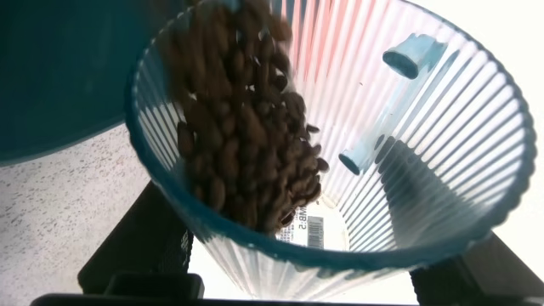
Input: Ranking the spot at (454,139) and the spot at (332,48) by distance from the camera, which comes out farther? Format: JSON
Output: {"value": "spot at (332,48)"}
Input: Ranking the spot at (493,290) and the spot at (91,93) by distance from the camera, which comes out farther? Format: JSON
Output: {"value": "spot at (91,93)"}
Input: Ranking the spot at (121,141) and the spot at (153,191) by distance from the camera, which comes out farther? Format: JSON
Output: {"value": "spot at (121,141)"}
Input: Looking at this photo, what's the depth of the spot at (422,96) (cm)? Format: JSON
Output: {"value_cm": 11.5}
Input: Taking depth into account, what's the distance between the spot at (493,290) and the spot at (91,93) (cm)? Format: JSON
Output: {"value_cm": 14.2}
